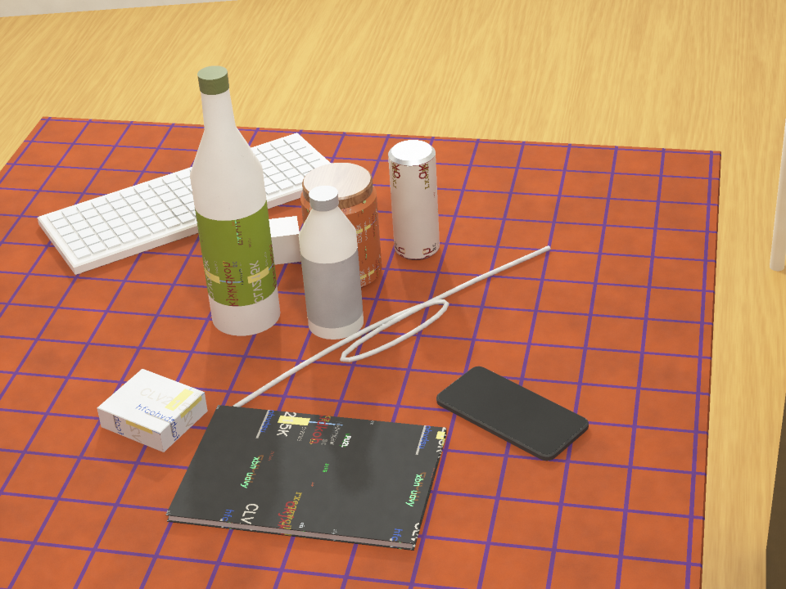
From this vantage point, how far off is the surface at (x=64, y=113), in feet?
11.7
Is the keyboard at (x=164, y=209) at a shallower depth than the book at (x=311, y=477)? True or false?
False.
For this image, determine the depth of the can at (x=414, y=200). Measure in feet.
5.5
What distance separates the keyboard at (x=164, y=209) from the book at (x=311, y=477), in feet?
1.7
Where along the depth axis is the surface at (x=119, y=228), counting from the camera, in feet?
5.9
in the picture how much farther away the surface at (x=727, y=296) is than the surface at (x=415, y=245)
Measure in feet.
3.6
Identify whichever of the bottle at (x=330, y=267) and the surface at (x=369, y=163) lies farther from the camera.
surface at (x=369, y=163)
